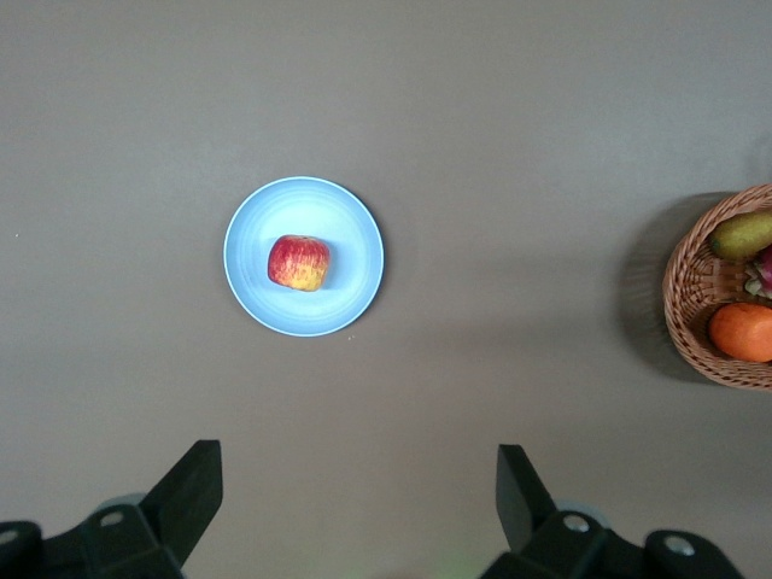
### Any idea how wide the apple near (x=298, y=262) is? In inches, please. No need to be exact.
Approx. 3 inches

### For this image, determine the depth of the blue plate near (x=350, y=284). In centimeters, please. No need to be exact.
Approx. 60 centimeters

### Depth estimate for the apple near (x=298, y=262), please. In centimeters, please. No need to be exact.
Approx. 53 centimeters

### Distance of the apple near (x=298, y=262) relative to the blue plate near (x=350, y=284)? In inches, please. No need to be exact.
Approx. 4 inches

